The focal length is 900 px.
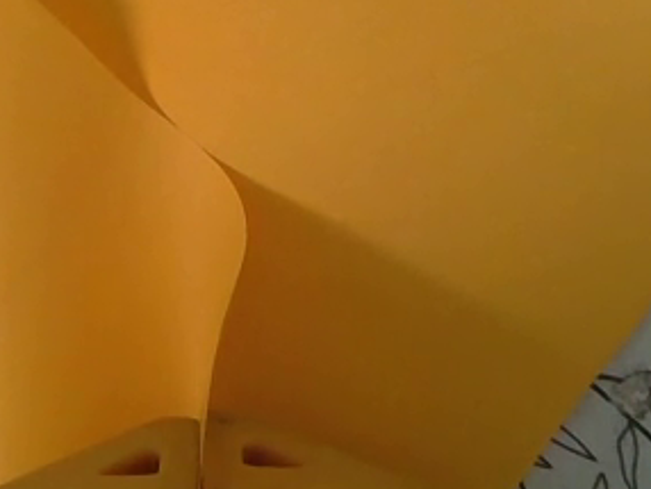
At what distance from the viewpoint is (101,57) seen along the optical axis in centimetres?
9.5

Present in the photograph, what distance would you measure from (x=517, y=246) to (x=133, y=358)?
0.042 meters

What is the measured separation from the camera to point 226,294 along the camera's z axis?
94 millimetres

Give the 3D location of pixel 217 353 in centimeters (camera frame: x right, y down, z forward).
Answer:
(-1.1, 1.1, 9.5)

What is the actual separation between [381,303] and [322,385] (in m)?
0.010

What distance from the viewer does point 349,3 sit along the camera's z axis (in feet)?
0.292

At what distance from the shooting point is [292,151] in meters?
0.092

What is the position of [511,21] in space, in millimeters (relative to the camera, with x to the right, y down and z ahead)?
(17, -21, 86)

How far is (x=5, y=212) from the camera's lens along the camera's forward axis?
9.6cm

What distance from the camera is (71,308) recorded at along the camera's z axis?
0.319 feet

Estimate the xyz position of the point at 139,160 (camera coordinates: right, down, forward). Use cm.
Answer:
(-2.0, -0.9, 9.6)

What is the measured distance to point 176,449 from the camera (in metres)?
0.084

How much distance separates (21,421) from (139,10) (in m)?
0.048

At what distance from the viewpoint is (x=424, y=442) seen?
9.1 cm

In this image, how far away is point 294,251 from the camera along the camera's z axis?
9.2cm

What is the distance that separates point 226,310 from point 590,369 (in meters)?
0.035

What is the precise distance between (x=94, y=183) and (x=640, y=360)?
5.7cm
